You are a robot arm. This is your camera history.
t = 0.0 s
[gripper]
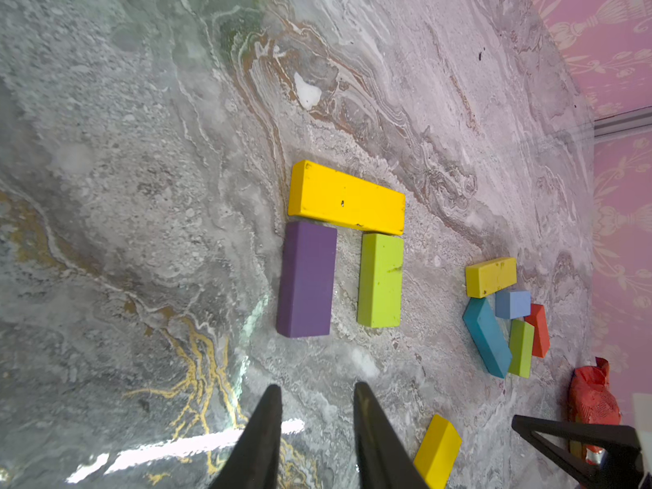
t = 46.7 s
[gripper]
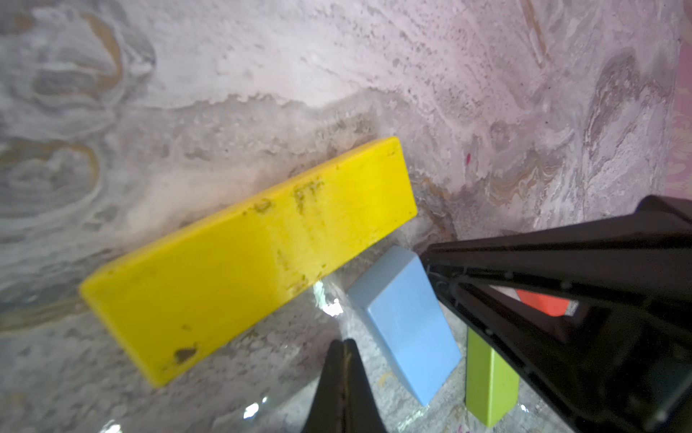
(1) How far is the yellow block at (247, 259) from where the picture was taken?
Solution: 63 millimetres.
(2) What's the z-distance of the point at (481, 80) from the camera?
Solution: 121 millimetres.
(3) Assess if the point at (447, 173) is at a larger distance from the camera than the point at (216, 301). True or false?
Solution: True.
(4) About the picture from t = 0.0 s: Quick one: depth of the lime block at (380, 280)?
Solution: 191 millimetres.
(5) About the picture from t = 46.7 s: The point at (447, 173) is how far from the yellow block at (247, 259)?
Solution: 97 millimetres.
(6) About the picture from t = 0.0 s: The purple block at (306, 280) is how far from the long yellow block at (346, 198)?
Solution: 55 millimetres.
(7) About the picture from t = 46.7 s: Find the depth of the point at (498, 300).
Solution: 104 millimetres.
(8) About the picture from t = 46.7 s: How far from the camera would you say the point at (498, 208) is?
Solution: 141 millimetres.
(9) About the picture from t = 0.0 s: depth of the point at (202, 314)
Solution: 135 millimetres.
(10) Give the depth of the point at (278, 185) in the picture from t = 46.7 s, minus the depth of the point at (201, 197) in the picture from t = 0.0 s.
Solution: -63 millimetres.
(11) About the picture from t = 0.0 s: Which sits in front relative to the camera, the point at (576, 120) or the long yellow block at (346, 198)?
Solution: The long yellow block at (346, 198).
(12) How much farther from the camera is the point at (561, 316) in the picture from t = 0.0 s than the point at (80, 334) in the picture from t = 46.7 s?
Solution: 413 millimetres.
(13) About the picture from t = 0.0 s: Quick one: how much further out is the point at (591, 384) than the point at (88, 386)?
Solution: 372 millimetres.
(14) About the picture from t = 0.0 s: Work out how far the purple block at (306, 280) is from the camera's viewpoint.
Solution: 155 millimetres.
